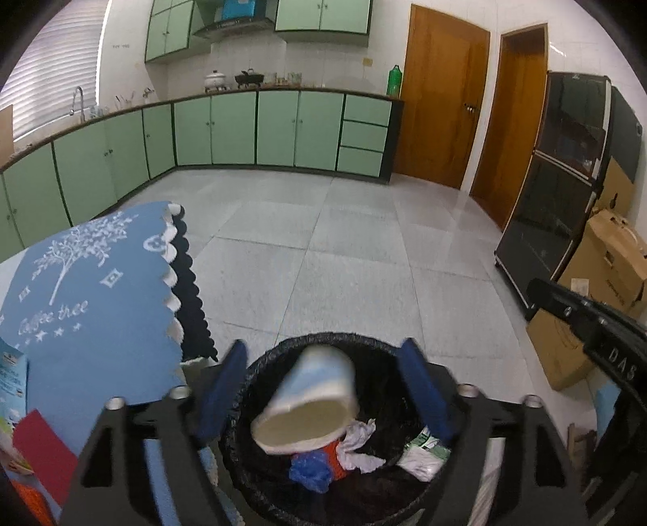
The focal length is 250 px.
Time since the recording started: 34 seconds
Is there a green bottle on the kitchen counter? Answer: Yes, there is.
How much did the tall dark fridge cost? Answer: Can't tell from the photo.
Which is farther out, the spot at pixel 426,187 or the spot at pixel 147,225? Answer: spot at pixel 426,187
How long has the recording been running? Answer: The recording has been running for 34 seconds.
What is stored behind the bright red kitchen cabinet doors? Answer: The kitchen cabinet doors are green, not red, and they are closed, so what's inside can't be seen.
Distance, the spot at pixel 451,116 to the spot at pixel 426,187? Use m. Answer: 0.9
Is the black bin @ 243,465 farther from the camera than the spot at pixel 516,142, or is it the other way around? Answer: spot at pixel 516,142
